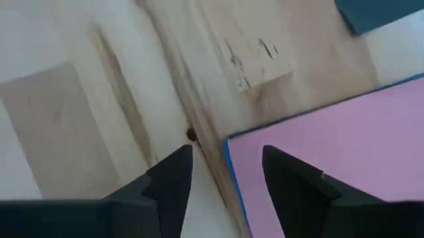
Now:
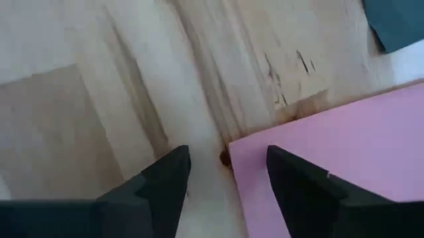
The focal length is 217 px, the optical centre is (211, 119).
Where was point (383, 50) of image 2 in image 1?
[354, 32]
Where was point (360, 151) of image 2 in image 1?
[327, 129]
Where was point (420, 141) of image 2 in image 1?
[400, 119]
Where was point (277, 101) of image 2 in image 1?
[240, 84]
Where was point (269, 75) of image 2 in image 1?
[232, 61]
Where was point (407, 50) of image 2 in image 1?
[385, 29]
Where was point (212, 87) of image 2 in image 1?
[179, 75]
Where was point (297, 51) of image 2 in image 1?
[259, 38]
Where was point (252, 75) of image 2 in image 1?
[215, 62]
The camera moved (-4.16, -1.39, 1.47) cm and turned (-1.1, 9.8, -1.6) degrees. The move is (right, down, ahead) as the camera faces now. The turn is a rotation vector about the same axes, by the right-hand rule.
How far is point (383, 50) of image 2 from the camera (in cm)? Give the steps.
In image 1: (354, 32)
Lens distortion: small
Corrected for the turn = (354, 32) rotated by (1.1, -9.8, 1.6) degrees = (309, 38)
Parallax in x = 309 - 383 = -74 px
Pixels from centre = 309 - 211 = 98 px
Depth = (focal length * move right - pixels from centre * move ahead) / parallax = (217 * (-4.16) - 98 * 1.47) / (-74) = (-902.72 - 144.06) / (-74) = -1046.78 / (-74) = 14.1 cm
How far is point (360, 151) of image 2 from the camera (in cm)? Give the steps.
In image 1: (327, 129)
Lens distortion: small
Corrected for the turn = (327, 129) rotated by (1.1, -9.8, 1.6) degrees = (283, 127)
Parallax in x = 283 - 360 = -77 px
Pixels from centre = 283 - 211 = 72 px
Depth = (focal length * move right - pixels from centre * move ahead) / parallax = (217 * (-4.16) - 72 * 1.47) / (-77) = (-902.72 - 105.84) / (-77) = -1008.56 / (-77) = 13.1 cm
